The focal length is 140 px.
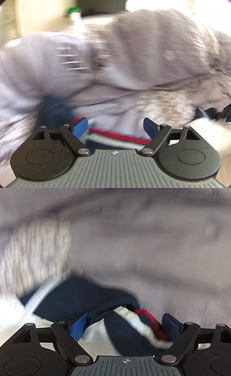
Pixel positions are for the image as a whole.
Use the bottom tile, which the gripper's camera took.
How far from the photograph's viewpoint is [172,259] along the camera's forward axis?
0.173 meters

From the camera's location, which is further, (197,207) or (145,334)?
(197,207)

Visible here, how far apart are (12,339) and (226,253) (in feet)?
0.793

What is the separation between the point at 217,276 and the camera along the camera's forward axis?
0.499 ft

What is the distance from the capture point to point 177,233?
181 mm

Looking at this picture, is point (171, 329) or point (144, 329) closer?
point (171, 329)

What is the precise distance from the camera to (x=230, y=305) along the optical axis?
137mm

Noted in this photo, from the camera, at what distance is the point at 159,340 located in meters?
0.121

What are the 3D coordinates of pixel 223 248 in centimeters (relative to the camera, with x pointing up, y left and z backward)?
(4.6, -14.7, -16.0)

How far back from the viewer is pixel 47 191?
194mm

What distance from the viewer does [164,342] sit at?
12.0 cm

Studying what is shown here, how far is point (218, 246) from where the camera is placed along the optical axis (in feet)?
0.532

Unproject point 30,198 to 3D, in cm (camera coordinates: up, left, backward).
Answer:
(15.6, 16.1, -21.1)

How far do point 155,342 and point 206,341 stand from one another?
0.052m

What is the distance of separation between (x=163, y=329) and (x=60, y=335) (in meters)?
0.086

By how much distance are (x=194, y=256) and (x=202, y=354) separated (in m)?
0.144

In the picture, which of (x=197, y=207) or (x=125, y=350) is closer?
(x=125, y=350)
